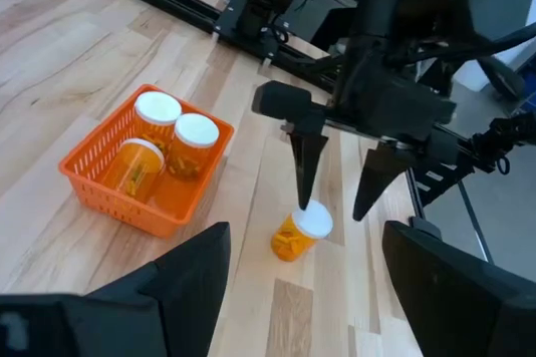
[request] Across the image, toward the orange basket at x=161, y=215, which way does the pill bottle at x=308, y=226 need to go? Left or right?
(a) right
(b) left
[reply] (b) left
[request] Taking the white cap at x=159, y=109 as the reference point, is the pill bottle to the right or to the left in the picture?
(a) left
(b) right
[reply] (b) right
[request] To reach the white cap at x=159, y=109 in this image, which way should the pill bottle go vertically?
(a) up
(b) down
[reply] (a) up
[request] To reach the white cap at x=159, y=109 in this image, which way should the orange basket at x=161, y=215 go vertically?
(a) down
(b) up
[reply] (b) up
